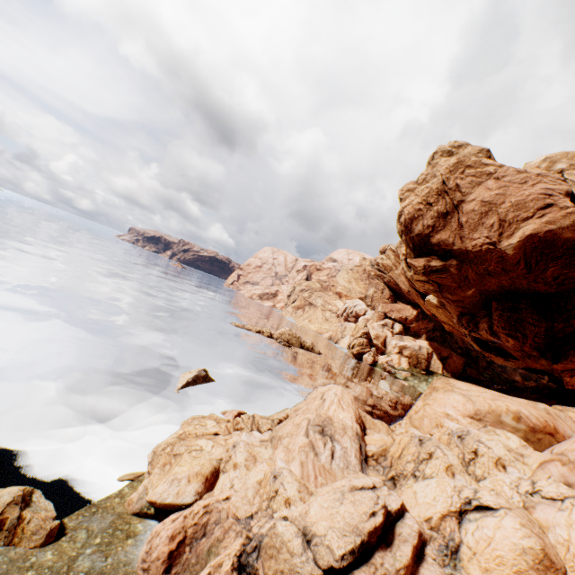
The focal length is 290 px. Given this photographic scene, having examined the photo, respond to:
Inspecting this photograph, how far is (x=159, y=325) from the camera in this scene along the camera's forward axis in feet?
106

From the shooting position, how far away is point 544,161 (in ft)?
130

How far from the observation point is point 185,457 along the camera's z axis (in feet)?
32.0

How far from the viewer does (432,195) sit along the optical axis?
37281 millimetres

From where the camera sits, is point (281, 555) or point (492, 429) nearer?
point (281, 555)

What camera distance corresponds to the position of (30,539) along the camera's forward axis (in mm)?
7633

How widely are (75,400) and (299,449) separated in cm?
1231

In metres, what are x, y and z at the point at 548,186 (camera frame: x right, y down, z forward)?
(27.15, -10.51, 29.91)

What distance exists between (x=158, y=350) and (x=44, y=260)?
3273 centimetres

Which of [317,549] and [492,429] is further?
[492,429]

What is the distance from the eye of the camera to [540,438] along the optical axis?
29.7ft

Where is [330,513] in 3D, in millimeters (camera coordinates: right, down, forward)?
(922, 4881, 6211)

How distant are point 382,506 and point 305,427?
11.4 ft

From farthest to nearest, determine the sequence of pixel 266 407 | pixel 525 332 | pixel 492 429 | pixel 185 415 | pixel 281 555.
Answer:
pixel 525 332
pixel 266 407
pixel 185 415
pixel 492 429
pixel 281 555

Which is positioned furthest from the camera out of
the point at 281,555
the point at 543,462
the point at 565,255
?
the point at 565,255

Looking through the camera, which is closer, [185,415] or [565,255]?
[185,415]

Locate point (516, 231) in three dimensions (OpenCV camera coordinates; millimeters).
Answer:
(23350, -5734, 29359)

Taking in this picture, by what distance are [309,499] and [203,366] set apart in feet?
64.3

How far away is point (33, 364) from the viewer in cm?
1602

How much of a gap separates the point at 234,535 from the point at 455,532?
5.31m

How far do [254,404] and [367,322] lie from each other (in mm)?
58464

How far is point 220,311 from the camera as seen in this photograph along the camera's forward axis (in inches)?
2296

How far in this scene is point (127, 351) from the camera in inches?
878
